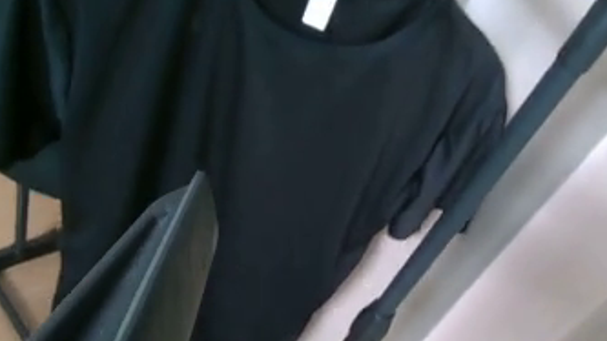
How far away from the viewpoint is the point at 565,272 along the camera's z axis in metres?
0.63

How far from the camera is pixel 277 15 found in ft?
1.89

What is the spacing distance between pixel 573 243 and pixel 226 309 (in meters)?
0.48

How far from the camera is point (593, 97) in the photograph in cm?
55.5

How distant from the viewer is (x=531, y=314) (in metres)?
0.69

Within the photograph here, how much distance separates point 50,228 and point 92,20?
3.254 ft

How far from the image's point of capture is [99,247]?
707mm

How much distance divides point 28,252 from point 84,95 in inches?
34.85

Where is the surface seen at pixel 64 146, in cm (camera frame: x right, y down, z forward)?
(-24.3, -2.2, 65.1)

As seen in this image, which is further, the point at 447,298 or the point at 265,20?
the point at 447,298

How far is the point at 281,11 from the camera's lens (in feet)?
1.88

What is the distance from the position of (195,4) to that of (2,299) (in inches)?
37.65

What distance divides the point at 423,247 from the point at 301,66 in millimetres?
231

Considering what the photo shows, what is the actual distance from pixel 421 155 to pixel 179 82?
27.6 cm

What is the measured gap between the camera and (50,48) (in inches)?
23.65

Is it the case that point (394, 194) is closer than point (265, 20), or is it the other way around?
point (265, 20)

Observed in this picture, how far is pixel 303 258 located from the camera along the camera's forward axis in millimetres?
783

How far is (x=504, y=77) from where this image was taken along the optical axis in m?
0.63

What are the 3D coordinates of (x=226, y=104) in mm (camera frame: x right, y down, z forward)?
(-77, -67, 647)

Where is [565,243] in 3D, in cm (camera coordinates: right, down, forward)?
(29.2, 8.0, 61.3)
